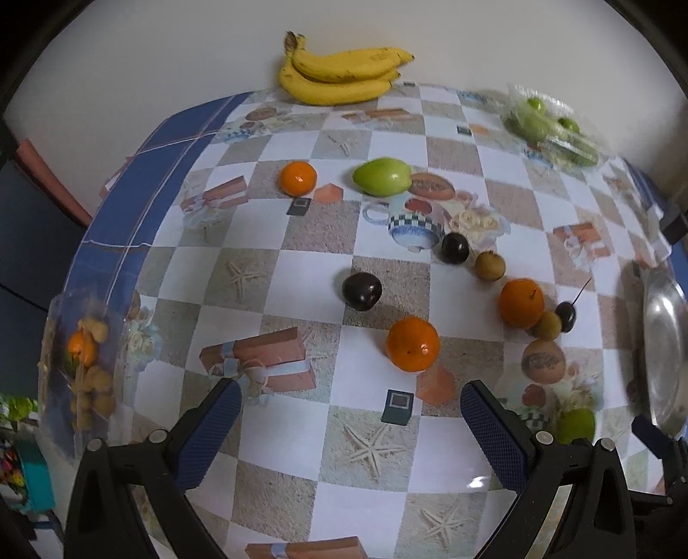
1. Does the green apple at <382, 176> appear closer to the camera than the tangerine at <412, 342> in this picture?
no
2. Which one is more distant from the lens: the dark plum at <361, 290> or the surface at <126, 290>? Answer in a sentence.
Between the dark plum at <361, 290> and the surface at <126, 290>, the one lying at greater depth is the surface at <126, 290>.
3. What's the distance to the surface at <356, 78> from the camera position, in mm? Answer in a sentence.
In this image, the depth of the surface at <356, 78> is roughly 286 millimetres.
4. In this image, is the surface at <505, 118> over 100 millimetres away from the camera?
yes
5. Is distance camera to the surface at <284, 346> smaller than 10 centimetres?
no
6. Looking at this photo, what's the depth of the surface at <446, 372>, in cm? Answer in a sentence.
In camera coordinates, the surface at <446, 372> has a depth of 18.7 centimetres.
